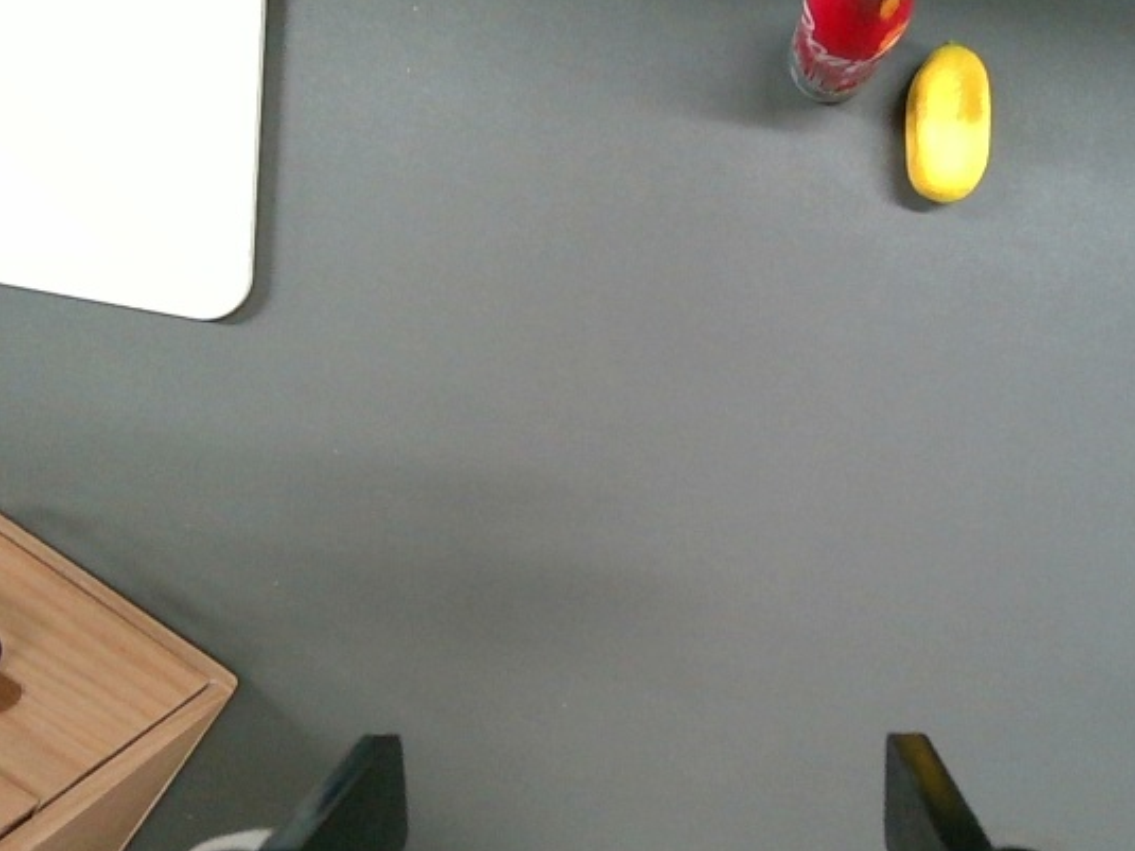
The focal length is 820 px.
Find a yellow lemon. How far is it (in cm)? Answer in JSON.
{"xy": [947, 124], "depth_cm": 46.3}
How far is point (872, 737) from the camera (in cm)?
59.9
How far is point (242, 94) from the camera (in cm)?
51.1
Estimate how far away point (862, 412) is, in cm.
54.5
